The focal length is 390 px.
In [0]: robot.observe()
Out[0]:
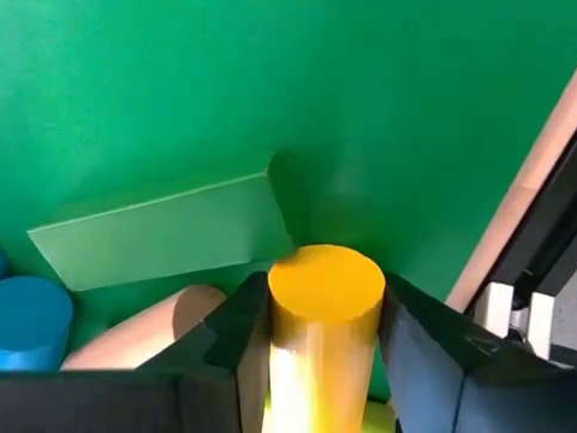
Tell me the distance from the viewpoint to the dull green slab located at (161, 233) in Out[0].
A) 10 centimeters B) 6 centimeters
A

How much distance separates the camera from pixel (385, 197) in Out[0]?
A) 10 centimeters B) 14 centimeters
A

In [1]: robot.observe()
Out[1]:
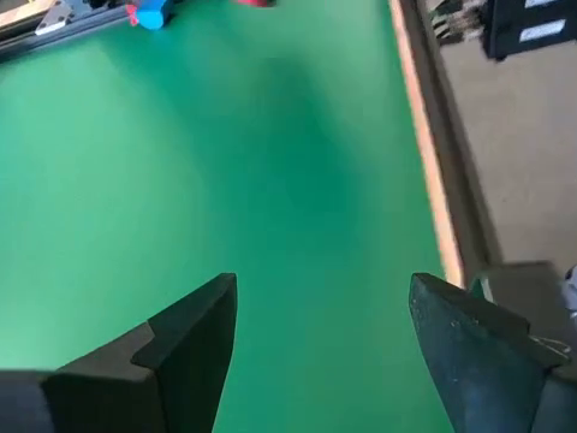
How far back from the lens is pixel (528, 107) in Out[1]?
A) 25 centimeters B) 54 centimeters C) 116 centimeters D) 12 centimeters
C

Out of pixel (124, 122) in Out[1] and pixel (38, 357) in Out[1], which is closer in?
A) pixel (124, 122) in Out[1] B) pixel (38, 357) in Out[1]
B

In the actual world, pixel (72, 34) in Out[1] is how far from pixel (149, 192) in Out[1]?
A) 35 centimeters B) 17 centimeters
A

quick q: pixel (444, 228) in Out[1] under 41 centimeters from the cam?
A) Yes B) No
A

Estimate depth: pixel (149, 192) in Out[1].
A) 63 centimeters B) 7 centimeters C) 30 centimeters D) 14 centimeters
C

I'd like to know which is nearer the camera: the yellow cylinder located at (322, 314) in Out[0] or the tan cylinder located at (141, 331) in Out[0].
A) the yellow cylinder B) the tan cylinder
A

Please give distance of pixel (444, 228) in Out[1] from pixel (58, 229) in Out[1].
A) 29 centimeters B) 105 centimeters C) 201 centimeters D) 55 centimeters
A

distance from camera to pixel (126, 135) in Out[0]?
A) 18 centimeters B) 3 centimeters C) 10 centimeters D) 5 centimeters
C

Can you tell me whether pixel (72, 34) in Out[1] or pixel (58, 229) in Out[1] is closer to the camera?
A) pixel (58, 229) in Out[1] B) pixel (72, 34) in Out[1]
A

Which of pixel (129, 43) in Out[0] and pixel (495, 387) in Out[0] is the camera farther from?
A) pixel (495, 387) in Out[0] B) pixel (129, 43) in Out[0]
B

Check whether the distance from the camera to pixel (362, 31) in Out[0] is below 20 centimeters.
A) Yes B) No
A

